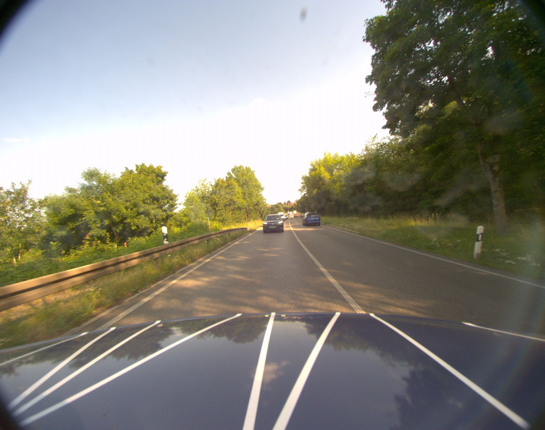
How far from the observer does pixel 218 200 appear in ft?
106

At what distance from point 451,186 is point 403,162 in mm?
7419

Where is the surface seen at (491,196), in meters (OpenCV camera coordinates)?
(9.74, -0.91, 8.56)

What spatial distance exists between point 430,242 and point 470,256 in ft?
8.11

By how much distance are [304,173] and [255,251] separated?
64514mm

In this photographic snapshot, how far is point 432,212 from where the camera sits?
66.5 ft

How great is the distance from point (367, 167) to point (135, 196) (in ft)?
103

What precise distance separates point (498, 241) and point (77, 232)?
24.0m

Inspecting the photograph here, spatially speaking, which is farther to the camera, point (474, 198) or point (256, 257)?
point (474, 198)

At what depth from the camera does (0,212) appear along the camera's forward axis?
15.7 m

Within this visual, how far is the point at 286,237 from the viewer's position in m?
14.0

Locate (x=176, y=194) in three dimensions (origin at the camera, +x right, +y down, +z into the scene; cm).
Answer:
(-1048, -246, 2055)

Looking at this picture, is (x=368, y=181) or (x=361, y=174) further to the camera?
(x=361, y=174)

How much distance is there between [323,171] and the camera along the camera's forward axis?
40925 mm

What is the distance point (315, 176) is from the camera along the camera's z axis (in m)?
42.7

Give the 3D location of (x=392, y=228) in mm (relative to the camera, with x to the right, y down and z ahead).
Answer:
(8534, 811, 13733)

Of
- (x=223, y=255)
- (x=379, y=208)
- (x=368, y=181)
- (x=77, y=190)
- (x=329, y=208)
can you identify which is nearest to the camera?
(x=223, y=255)

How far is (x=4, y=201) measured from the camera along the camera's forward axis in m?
16.2

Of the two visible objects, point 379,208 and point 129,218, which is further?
point 379,208

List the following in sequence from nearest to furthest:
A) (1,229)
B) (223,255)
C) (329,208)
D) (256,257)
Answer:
(256,257) < (223,255) < (1,229) < (329,208)

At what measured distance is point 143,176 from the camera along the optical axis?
1955 centimetres

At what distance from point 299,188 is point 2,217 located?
2516 inches

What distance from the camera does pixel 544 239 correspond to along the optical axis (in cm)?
687
